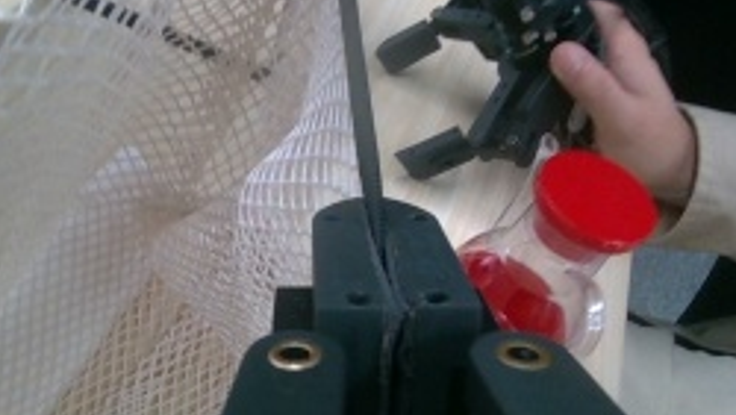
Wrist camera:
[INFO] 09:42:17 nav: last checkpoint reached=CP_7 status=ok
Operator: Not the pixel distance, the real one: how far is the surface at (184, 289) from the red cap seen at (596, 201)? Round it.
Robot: 17 centimeters
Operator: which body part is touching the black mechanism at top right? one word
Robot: Hand
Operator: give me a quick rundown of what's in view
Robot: Black gripper jaws at the bottom are holding a thin dark strip, with pale mesh netting on the left. On the right is a clear container with a red lid and something red inside. Behind it, someone's hand is on another black robotic gripper.
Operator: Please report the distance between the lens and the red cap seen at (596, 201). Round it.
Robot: 23 centimeters
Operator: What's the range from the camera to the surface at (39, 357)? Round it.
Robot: 25 centimeters
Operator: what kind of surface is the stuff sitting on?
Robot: It's a light, wood-look tabletop.
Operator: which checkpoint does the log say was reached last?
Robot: CP_7
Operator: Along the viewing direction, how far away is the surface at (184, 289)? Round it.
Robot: 28 centimeters
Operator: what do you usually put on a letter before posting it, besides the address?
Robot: A postage stamp
